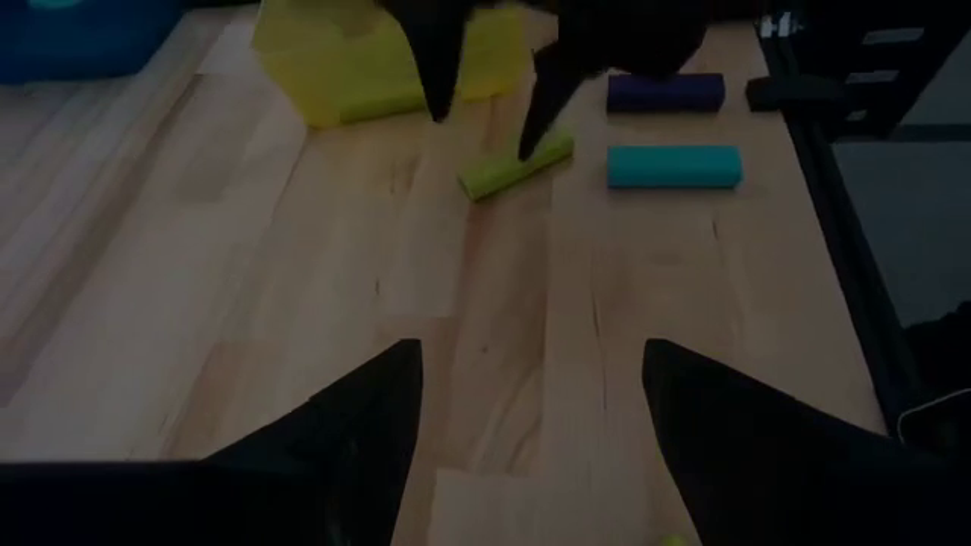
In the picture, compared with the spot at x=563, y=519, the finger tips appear higher.
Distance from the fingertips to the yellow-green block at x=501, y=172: 21.6 centimeters.
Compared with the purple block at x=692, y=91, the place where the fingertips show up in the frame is lower.
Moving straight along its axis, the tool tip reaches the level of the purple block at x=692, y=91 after 25.4 centimeters.
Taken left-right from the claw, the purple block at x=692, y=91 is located 12.5 centimeters right.
